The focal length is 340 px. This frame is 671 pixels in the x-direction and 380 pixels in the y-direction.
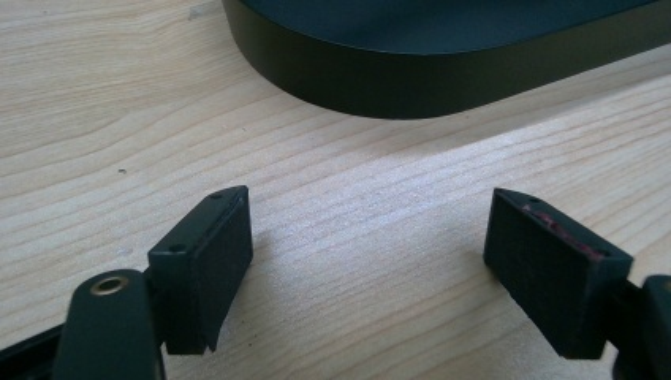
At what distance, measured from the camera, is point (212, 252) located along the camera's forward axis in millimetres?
70

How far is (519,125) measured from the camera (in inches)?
5.23

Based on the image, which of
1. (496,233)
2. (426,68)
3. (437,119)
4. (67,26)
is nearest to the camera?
(496,233)

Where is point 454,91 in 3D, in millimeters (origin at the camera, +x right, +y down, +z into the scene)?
(43, -36, 125)

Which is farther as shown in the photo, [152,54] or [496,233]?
[152,54]

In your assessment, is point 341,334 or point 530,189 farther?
point 530,189

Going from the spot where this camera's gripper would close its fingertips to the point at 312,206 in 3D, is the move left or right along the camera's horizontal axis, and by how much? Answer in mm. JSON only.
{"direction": "left", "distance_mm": 17}

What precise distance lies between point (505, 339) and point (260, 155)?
98 mm

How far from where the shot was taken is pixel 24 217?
11.4 centimetres

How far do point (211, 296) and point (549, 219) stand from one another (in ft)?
0.231

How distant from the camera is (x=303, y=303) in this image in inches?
4.01

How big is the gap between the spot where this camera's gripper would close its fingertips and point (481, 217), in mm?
39

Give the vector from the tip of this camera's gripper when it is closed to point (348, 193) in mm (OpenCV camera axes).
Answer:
(-5, -6, 6)

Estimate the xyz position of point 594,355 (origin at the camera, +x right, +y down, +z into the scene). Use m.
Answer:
(0.047, 0.030, 0.062)

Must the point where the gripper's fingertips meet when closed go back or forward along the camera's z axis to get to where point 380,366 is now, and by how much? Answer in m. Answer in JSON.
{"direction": "back", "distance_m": 0.019}

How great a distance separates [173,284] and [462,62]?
4.19 inches

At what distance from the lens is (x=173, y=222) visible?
114 millimetres

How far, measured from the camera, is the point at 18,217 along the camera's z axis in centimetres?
11.4

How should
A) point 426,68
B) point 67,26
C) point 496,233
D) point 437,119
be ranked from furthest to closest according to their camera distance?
1. point 67,26
2. point 437,119
3. point 426,68
4. point 496,233

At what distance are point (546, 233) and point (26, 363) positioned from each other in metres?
0.095

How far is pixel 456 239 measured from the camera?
0.366 feet

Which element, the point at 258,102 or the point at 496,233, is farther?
the point at 258,102

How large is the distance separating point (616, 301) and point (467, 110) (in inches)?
3.72

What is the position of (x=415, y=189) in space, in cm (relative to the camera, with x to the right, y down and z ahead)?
(2.8, 0.0, 12.0)

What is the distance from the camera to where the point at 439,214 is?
0.379 feet

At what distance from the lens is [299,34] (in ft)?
0.362

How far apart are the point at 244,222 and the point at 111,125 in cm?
8.4
